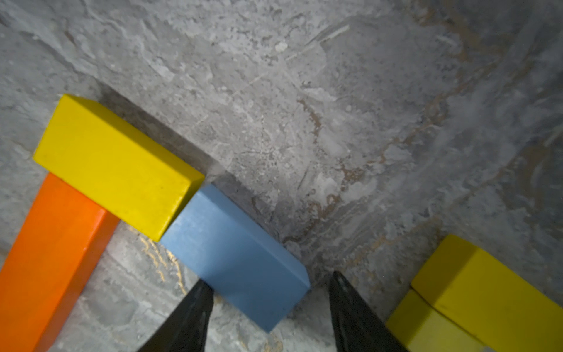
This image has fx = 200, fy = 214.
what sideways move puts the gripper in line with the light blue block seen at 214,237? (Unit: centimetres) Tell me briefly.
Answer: Approximately 2.5 cm to the left.
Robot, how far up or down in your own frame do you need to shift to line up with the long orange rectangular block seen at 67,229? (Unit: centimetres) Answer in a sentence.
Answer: It's 3.0 cm up.
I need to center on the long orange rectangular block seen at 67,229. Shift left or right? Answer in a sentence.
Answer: The answer is left.
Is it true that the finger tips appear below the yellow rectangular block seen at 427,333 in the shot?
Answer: No.
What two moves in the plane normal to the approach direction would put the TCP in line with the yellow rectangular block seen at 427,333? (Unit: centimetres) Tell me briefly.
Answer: 6.5 cm to the right and 0.7 cm down, roughly.
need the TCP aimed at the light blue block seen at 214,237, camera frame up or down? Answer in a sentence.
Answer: It's up.
